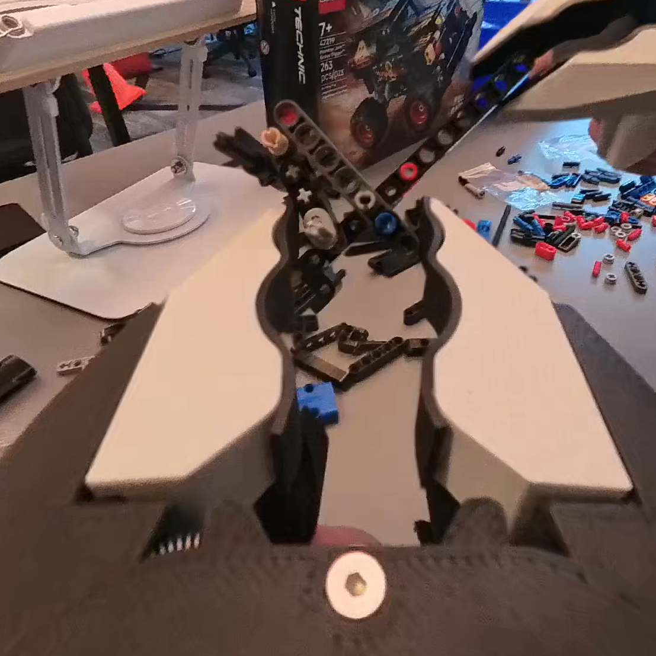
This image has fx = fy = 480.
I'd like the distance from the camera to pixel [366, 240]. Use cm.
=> Somewhere near 36.8 cm.
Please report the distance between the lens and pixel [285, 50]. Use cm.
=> 37.3 cm, roughly.
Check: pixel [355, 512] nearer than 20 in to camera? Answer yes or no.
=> Yes.
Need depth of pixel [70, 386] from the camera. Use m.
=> Roughly 0.081 m.
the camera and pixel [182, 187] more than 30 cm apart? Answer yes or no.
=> Yes.
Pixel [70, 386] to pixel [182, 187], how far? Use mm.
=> Roughly 420 mm.
